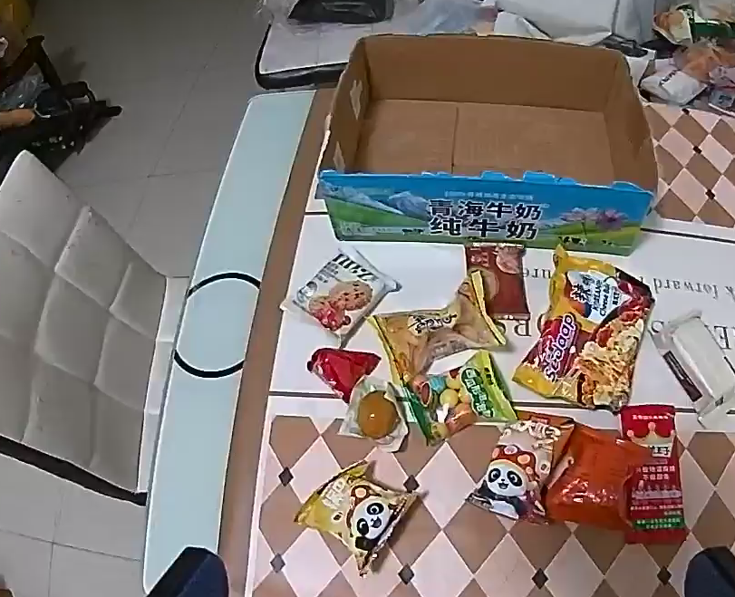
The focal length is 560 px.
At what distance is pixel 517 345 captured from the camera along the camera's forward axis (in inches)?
21.45

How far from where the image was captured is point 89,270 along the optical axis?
0.795 m

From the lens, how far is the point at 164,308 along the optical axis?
974 millimetres

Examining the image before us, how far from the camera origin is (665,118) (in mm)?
696

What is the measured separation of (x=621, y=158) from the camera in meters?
0.616

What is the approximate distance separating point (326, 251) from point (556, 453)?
334 millimetres

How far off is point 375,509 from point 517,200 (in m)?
0.322

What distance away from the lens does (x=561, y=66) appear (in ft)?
2.123

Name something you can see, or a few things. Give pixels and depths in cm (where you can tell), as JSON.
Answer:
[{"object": "large yellow noodle bag", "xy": [587, 339], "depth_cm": 52.1}, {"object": "orange packet", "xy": [592, 475], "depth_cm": 44.5}, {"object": "red packet", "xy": [652, 475], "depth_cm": 44.1}, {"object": "empty cardboard box", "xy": [619, 121], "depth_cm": 62.8}, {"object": "white clear container", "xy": [701, 370]}, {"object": "cookie packet", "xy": [338, 296], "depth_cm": 58.8}]

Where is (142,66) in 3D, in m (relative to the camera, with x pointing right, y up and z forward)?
(-1.015, 1.047, 2.185)

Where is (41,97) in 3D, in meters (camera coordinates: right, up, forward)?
(-1.233, 0.787, 1.732)

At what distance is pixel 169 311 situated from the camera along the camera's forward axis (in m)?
0.970

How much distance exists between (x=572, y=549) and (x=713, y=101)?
114.2 centimetres

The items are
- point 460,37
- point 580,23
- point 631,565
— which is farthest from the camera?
point 580,23

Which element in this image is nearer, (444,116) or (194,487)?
(194,487)

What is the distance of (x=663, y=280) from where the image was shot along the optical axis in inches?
22.23

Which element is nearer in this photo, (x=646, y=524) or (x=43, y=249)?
(x=646, y=524)

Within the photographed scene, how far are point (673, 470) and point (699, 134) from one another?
505 mm
